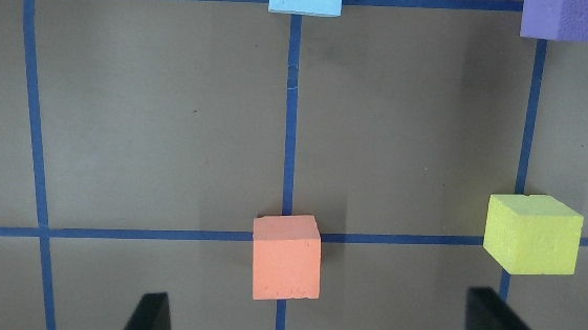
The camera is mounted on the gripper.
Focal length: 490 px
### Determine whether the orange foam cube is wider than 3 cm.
yes

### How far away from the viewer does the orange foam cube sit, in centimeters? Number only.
43.7

